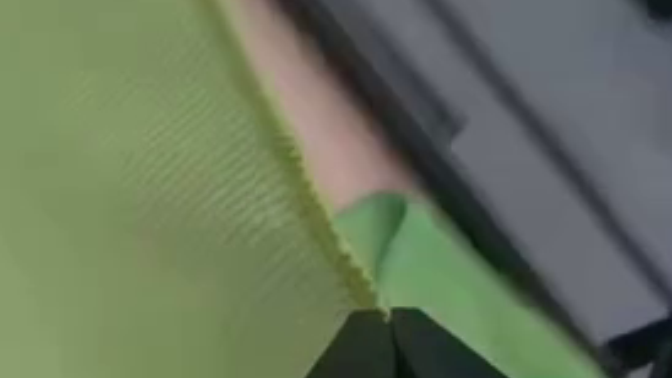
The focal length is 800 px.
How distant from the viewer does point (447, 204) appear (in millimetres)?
473

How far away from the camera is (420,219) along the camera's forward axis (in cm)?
44.7

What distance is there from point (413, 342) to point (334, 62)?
0.41 m

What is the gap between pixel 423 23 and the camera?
2.01 m

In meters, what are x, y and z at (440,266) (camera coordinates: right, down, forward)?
(0.057, 0.043, 0.445)

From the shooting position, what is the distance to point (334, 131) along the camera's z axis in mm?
468

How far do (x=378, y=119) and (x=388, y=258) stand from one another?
96 millimetres

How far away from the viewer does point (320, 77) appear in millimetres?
483

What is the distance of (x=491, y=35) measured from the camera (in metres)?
2.13

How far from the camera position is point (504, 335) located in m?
0.44

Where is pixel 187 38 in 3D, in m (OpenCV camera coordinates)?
(-0.028, -0.029, 0.150)

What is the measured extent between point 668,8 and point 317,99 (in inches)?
97.43

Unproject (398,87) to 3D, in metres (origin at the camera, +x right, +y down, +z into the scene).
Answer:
(0.037, -0.061, 0.487)

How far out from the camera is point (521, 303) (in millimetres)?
461

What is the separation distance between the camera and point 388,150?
0.48m
